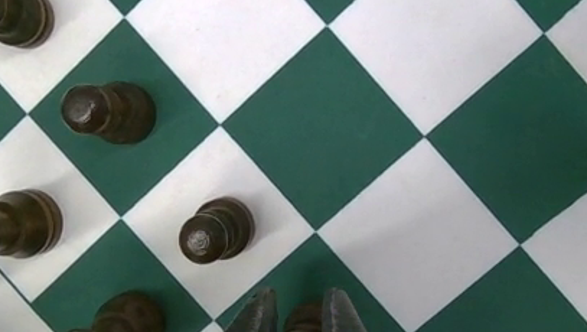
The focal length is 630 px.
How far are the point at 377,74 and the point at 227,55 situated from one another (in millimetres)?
39

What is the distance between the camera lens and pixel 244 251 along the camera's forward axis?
16.6 cm

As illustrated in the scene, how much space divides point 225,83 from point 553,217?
90mm

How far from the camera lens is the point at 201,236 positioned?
14.1 centimetres

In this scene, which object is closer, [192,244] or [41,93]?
[192,244]

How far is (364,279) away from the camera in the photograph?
0.16m

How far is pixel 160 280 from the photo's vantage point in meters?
0.17

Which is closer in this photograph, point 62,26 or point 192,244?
point 192,244

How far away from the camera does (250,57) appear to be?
16.3cm

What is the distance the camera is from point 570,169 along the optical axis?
0.15 metres

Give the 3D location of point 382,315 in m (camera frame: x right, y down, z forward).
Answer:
(0.024, 0.039, 0.161)

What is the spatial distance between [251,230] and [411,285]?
4.4cm

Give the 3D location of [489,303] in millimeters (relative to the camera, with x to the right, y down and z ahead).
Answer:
(51, 36, 157)

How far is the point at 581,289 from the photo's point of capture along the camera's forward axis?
15.3 centimetres

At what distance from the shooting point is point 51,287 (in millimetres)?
174

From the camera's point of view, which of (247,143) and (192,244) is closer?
(192,244)

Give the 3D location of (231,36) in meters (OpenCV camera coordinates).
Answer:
(-0.015, -0.032, 0.164)

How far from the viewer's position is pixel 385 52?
0.519 feet

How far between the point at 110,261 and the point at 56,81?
0.163 feet

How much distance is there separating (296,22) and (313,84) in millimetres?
16
